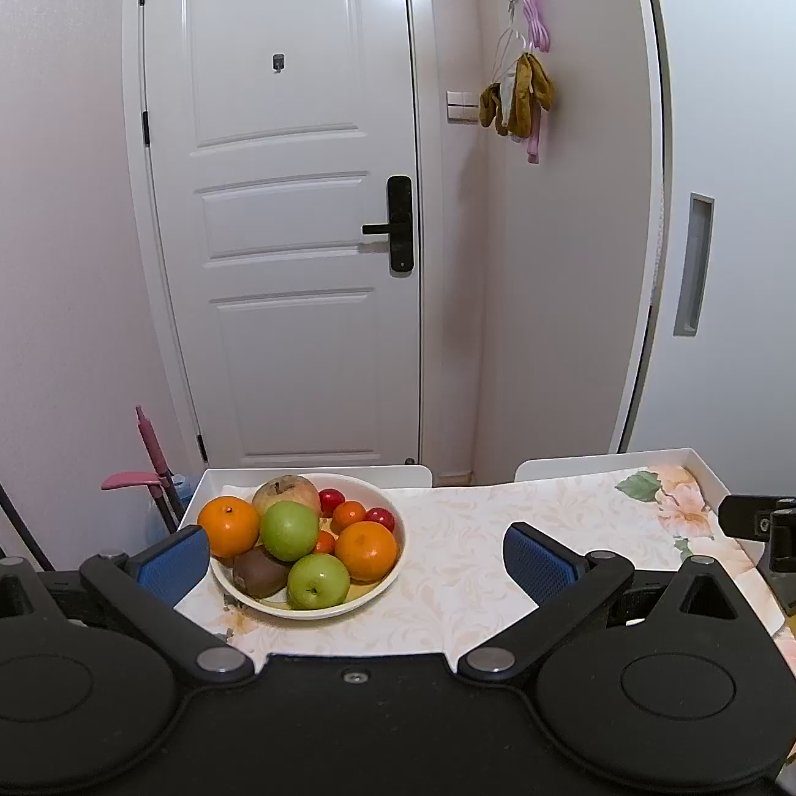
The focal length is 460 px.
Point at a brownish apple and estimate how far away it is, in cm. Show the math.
Position in the image: (286, 493)
Edge pixels: (252, 497), (317, 495)
Size in pixels = sqrt((317 - 252)^2 + (497 - 495)^2) = 65 px
True size: about 6.7 cm
Distance from the camera = focal length * true size / size in pixels = 460 * 6.7 / 65 = 47.4 cm
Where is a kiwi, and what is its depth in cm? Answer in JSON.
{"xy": [260, 571], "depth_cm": 39.2}
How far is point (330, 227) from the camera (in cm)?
118.0
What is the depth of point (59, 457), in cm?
83.3
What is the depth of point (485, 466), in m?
1.405
